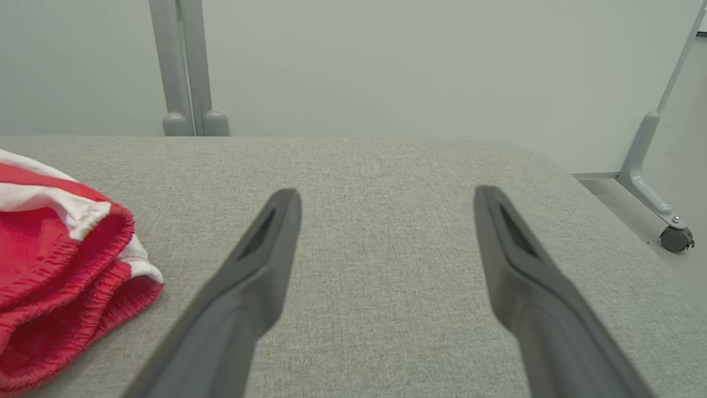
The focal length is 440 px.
The direct distance between the surface at 234,313 and the wheeled frame leg at 677,240 works out to 119.2cm.
The direct distance between the surface at 473,15 and the surface at 376,385 works out to 62.8cm.
The direct distance between the surface at 404,229 and the surface at 74,246 works out to 21.2cm.
